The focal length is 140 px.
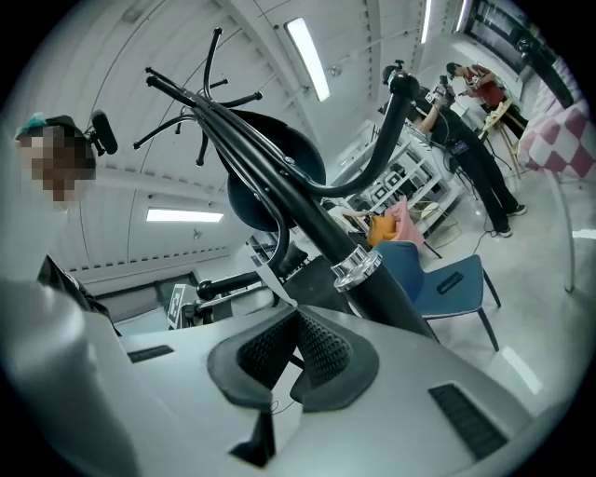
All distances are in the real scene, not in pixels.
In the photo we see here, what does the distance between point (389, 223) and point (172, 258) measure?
4101mm

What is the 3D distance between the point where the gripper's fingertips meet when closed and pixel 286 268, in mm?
947

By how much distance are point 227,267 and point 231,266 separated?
0.134 meters

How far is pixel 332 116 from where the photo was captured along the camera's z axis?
2205mm

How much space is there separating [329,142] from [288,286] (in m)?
3.240

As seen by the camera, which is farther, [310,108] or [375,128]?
[375,128]

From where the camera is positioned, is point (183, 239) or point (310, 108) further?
point (183, 239)

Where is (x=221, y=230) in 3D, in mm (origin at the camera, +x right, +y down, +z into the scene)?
(-1823, -153, 3113)

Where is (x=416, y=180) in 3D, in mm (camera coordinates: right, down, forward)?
(3732, -1781, 3462)

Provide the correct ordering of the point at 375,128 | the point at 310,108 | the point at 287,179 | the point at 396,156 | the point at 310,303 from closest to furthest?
the point at 287,179, the point at 310,303, the point at 310,108, the point at 396,156, the point at 375,128

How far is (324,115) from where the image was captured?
6.809 ft

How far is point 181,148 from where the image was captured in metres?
1.185

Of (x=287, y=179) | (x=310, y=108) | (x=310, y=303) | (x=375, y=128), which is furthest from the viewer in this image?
(x=375, y=128)

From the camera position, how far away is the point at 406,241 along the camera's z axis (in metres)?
0.811

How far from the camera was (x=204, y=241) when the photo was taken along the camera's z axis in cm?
295.1

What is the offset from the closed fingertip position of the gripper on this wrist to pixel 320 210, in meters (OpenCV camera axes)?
(0.029, -0.079, 0.027)

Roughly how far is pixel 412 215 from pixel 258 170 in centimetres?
233.2

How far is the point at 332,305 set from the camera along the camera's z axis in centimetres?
81.4

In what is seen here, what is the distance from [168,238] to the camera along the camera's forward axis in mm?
2043

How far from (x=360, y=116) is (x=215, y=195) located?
3.634m

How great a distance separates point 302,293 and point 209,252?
11.154 feet

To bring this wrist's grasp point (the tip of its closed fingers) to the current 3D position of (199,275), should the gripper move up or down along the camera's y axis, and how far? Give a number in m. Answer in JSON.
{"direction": "down", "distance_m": 0.838}

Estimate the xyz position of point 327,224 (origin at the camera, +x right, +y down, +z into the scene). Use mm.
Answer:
(28, -11, 129)

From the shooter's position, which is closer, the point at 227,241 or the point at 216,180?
the point at 216,180

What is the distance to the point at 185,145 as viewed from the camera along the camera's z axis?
1.202 meters

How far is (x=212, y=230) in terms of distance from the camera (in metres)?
2.881

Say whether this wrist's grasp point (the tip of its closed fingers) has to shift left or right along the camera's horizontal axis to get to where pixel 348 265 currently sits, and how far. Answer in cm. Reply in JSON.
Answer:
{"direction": "right", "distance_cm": 5.2}
